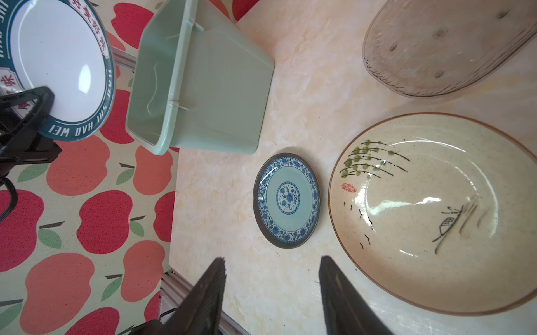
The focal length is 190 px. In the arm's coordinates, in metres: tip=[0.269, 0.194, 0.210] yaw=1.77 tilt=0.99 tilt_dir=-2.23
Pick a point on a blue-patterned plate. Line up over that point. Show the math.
Blue-patterned plate: pixel (286, 186)
Where the gripper would land: (380, 229)
Error right in the image ≈ -0.146 m
Error up in the image ≈ 0.057 m
Image right, in the arm's axes = (cos(yaw), sin(yaw)) = (cos(1.77), sin(1.77)) = (-0.198, 0.980)
Image up, in the arm's axes = (-sin(yaw), cos(yaw)) = (-0.980, -0.198)
Move = error right * image right + error up * image up = -0.146 * (-0.198, 0.980) + 0.057 * (-0.980, -0.198) = (-0.027, -0.154) m
Goal = tip + move = (0.269, 0.194) + (-0.027, -0.154) = (0.242, 0.040) m
Length of the move = sqrt((-0.027)^2 + (-0.154)^2) = 0.156 m
Lined up before the move (within 0.02 m)? 0.156 >= 0.02, so no
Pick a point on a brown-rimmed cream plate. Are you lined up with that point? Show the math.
Brown-rimmed cream plate: pixel (433, 190)
Where the gripper would land: (380, 229)
Error right in the image ≈ 0.056 m
Error up in the image ≈ 0.042 m
Image right, in the arm's axes = (cos(yaw), sin(yaw)) = (cos(1.77), sin(1.77)) = (-0.198, 0.980)
Image up, in the arm's axes = (-sin(yaw), cos(yaw)) = (-0.980, -0.198)
Move = error right * image right + error up * image up = 0.056 * (-0.198, 0.980) + 0.042 * (-0.980, -0.198) = (-0.052, 0.047) m
Goal = tip + move = (0.269, 0.194) + (-0.052, 0.047) = (0.217, 0.241) m
Length of the move = sqrt((-0.052)^2 + 0.047^2) = 0.070 m
Lined up (within 0.02 m)? 0.070 >= 0.02, so no
